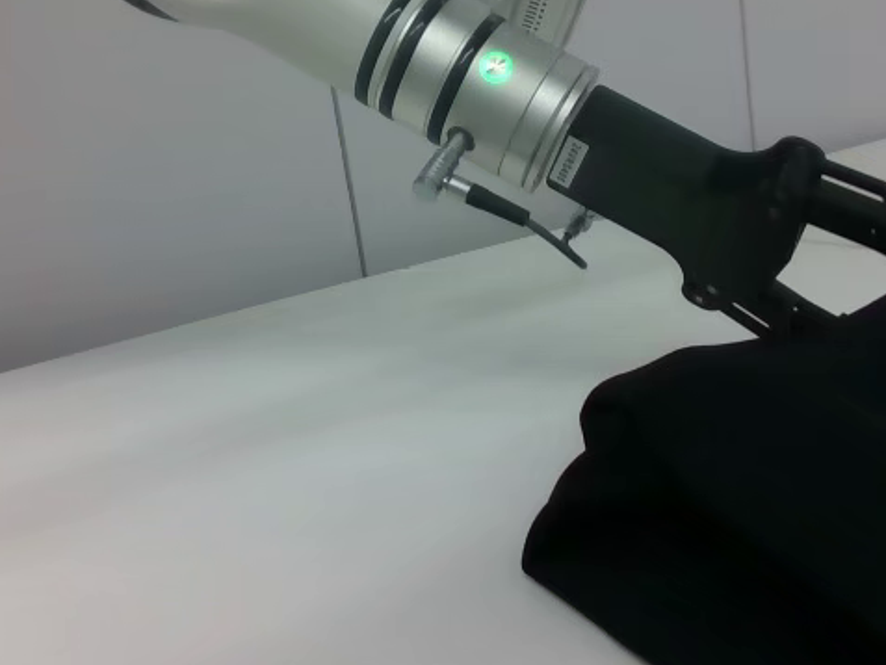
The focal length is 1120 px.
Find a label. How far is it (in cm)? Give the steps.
Pixel: (576, 149)
Endpoints: (557, 184), (579, 141)
Size in pixels = sqrt((579 - 557)**2 + (184 - 141)**2) = 48 px
Actual size ~ 2.1 cm
Depth = focal length * actual size / size in pixels = 1120 * 2.1 / 48 = 49.0 cm
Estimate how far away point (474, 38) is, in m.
0.492
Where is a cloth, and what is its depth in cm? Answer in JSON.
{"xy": [769, 515], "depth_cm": 37.2}
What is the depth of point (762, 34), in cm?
105.8
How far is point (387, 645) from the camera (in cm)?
34.4
